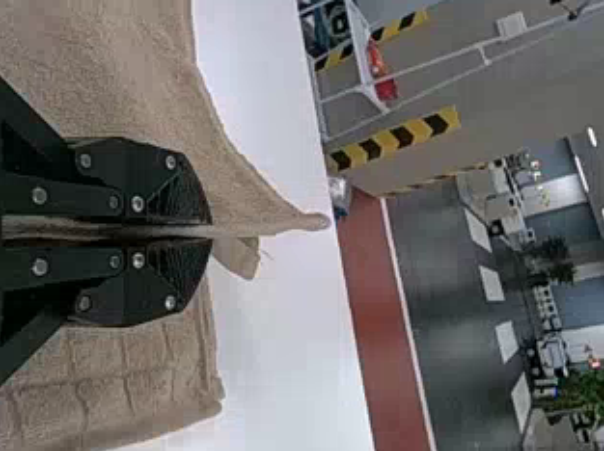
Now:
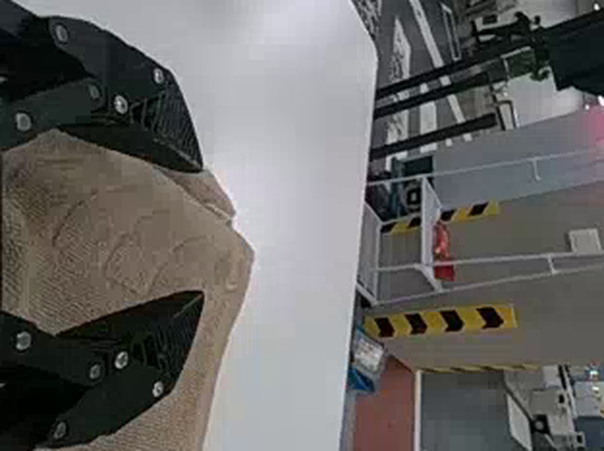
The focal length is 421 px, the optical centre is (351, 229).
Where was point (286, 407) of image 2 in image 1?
[275, 125]
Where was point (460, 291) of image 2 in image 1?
[405, 106]
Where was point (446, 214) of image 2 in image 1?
[376, 34]
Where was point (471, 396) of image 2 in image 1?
[433, 214]
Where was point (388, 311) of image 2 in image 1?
[342, 143]
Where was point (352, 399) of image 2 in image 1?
hidden
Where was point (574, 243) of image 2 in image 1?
[502, 30]
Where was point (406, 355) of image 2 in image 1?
[367, 184]
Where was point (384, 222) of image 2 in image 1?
[317, 59]
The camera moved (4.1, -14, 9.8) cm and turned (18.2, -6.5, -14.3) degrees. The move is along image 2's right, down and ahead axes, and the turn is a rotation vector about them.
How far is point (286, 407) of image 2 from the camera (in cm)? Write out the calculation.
Match in image 1: (275, 125)
Lens distortion: small
With the camera's turn undone = (275, 125) rotated by (-18.2, 6.5, 14.3) degrees = (335, 251)
Parallax in y = 251 − 407 = -156 px
Pixels from centre = 251 − 229 = 22 px
Depth = (focal length × move down − pixels from centre × move ahead) / parallax = (421 × (-14) − 22 × 9.8) / (-156) = (-5894 − 215.6) / (-156) = -6109.6 / (-156) = 39.2 cm
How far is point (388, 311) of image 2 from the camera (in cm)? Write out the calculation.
Match in image 1: (342, 143)
Lens distortion: small
With the camera's turn undone = (342, 143) rotated by (-18.2, 6.5, 14.3) degrees = (394, 283)
Parallax in y = 283 − 311 = -28 px
Pixels from centre = 283 − 229 = 54 px
Depth = (focal length × move down − pixels from centre × move ahead) / parallax = (421 × (-14) − 54 × 9.8) / (-28) = (-5894 − 529.2) / (-28) = -6423.2 / (-28) = 229.4 cm
